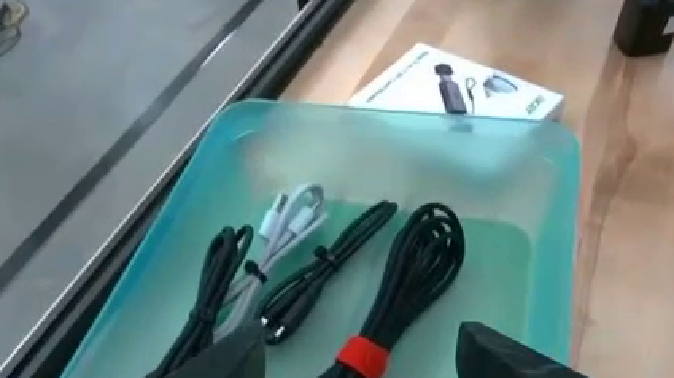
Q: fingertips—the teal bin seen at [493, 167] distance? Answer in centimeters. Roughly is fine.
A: I'd put it at 20 centimeters.
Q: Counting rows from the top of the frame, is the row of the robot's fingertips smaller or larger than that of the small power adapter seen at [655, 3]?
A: The row number is larger for the robot's fingertips.
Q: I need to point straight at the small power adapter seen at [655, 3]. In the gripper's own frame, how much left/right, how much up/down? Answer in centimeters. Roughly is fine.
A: Move 22 centimeters to the right and 10 centimeters up.
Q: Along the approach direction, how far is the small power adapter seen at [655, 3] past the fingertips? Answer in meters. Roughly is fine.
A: The small power adapter seen at [655, 3]: 0.28 meters.
